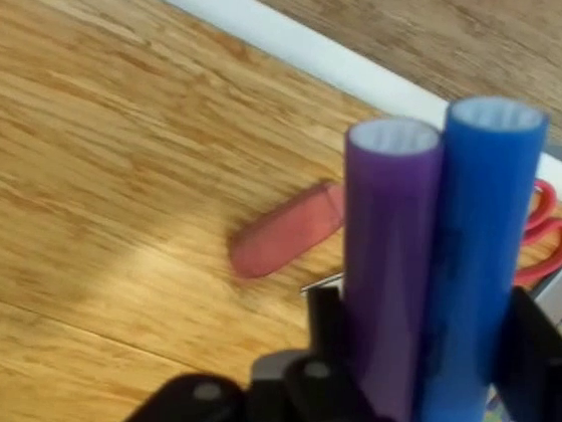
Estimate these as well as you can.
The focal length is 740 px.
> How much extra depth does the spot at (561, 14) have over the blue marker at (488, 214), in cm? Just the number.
99.3
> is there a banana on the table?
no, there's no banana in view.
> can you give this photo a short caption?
a gripper with two markers above a wooden table with a pink eraser and red-handled scissors.
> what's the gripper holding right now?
it looks like it's holding a purple marker and a blue marker side by side.
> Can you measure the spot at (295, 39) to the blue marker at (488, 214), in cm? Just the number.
19.7
